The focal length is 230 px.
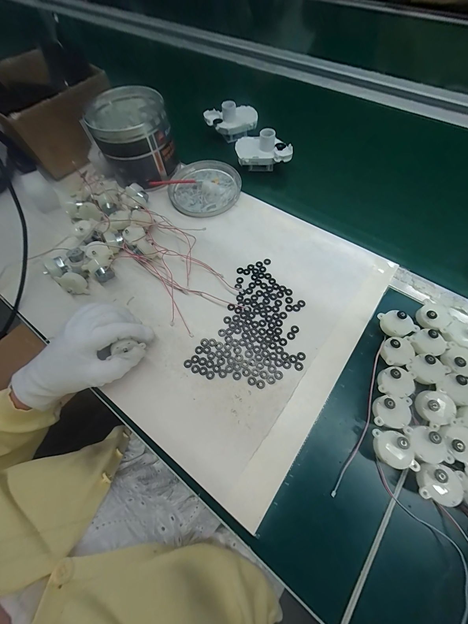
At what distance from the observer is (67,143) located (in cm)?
46.6

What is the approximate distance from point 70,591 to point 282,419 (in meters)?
0.208

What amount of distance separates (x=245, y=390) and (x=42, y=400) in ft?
0.763

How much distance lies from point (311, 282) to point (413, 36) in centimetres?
109.1

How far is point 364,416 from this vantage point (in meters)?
0.262

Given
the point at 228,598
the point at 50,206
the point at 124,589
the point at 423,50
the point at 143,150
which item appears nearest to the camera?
the point at 124,589

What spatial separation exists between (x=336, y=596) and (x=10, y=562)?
0.259 meters

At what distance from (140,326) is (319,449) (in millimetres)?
250

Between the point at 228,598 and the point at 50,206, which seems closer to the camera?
the point at 228,598

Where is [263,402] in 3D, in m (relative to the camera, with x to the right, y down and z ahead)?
(0.035, 0.108, 0.273)

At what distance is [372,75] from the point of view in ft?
1.922

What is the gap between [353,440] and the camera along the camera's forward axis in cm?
25.4

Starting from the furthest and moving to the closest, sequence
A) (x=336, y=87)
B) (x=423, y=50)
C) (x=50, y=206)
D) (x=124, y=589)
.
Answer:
(x=423, y=50) > (x=336, y=87) > (x=50, y=206) > (x=124, y=589)

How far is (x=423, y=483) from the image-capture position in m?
0.215

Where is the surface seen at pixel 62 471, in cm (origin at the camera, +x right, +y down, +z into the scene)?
(-16.6, 15.4, 22.2)

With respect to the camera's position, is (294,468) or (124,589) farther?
(294,468)

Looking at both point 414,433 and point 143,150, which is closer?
point 414,433

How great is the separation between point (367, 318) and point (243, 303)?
0.553 feet

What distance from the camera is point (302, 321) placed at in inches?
12.29

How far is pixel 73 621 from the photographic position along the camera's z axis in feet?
0.471

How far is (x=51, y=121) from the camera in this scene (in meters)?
0.410

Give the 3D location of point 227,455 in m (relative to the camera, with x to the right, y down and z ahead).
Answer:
(-0.007, 0.158, 0.253)

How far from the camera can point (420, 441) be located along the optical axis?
22.8cm
